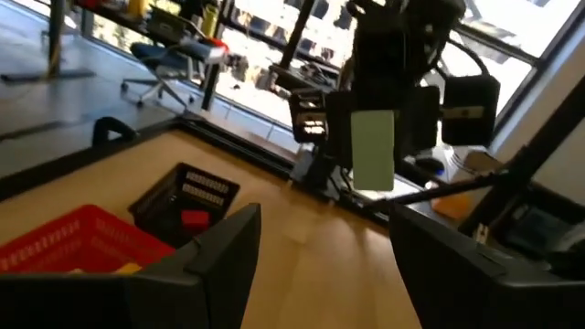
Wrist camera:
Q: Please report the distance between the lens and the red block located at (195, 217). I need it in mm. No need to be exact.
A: 439mm
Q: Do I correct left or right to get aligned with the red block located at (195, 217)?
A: Left
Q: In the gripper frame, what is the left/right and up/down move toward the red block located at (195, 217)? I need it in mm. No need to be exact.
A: 160mm to the left and 165mm down
